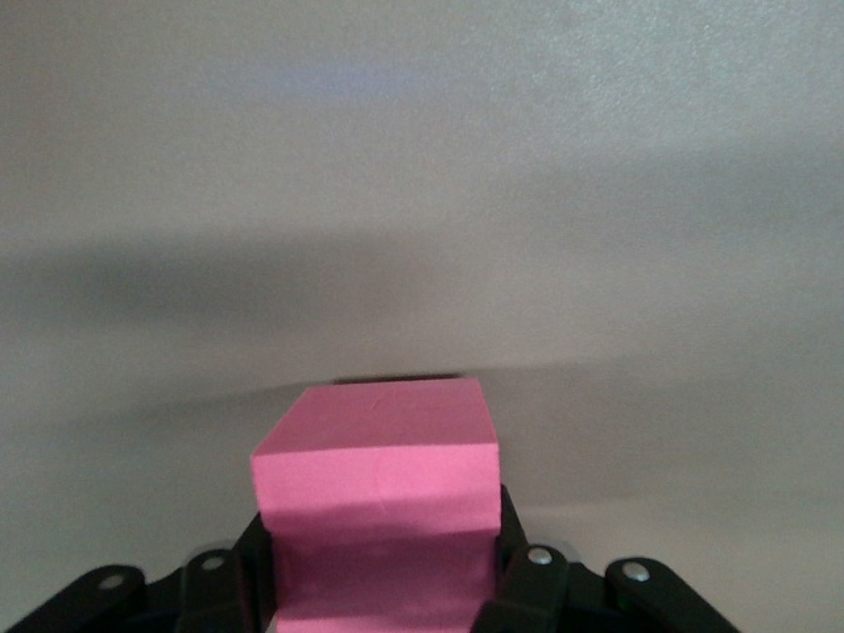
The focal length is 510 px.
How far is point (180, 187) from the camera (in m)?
0.166
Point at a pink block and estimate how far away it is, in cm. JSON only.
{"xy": [376, 475], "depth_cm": 11.6}
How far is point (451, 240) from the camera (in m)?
0.171
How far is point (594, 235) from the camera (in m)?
0.170
